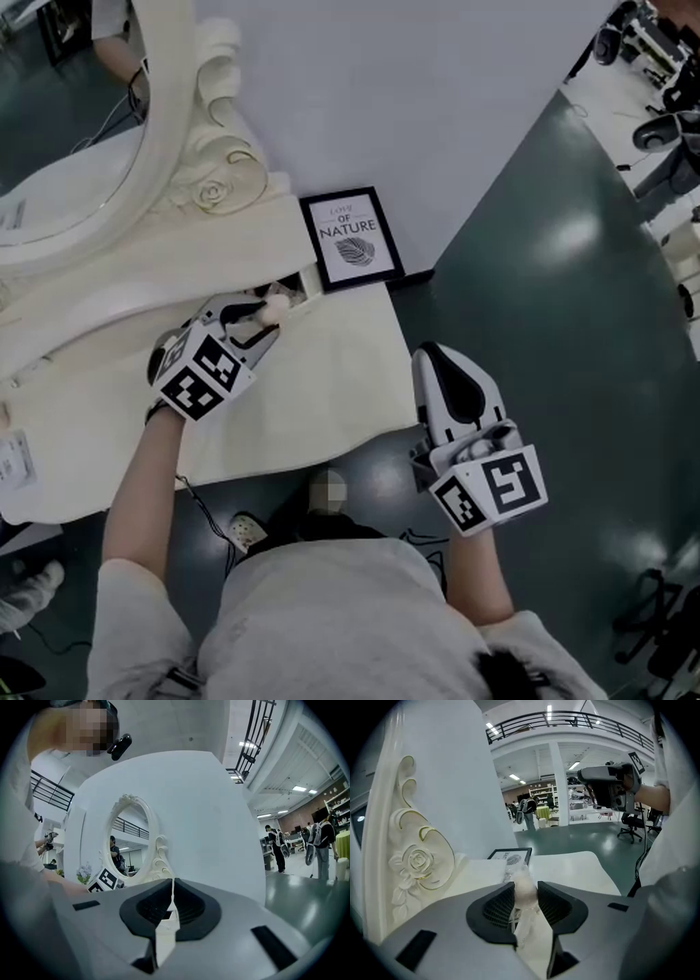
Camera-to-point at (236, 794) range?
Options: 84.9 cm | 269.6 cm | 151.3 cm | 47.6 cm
47.6 cm
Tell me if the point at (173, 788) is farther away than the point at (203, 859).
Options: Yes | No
Yes
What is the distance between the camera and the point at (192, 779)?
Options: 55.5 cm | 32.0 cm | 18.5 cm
55.5 cm
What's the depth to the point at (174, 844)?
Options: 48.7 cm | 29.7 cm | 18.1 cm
48.7 cm
